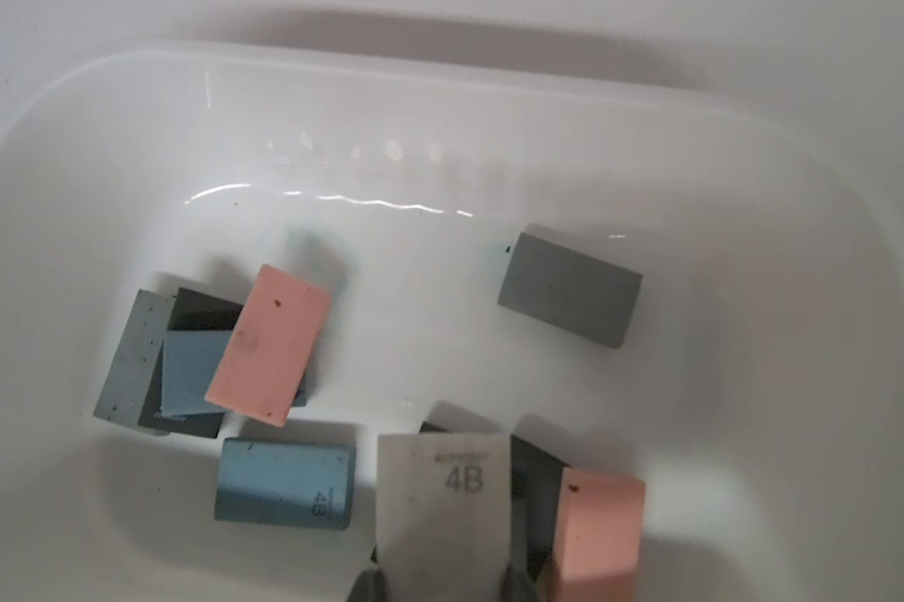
**If I tell the robot to shift its gripper leftward in the camera frame, will that help it reach the dark grey eraser located at (566, 289)?**
no

**In the unaltered camera image, is the dark grey eraser located at (566, 289) to the left or right of the gripper?**
right

**If a horizontal line sweeps up the photo from its bottom edge, which would it touch first, the dark grey eraser located at (566, 289) or the white eraser located at (443, 475)?**
the white eraser

**To crop the white eraser located at (443, 475) out of the photo while keeping the dark grey eraser located at (566, 289), which edge should you trim from: top or bottom?**
bottom

